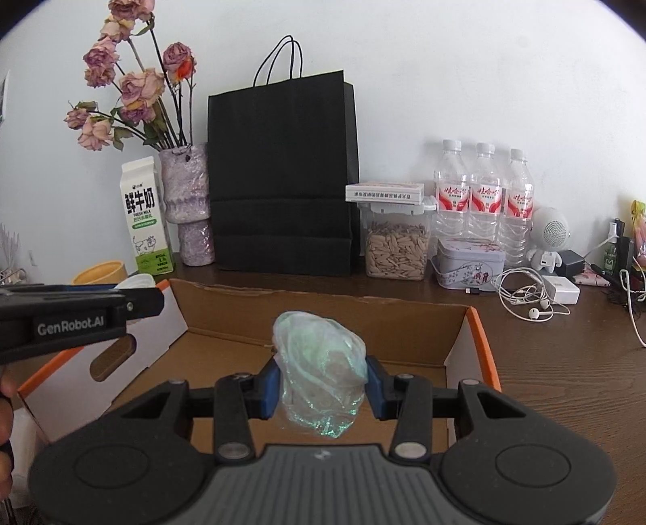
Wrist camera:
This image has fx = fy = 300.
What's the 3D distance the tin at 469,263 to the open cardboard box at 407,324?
About 0.21 m
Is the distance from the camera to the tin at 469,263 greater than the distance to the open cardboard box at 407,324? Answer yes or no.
Yes
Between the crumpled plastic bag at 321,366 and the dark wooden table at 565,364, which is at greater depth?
The dark wooden table
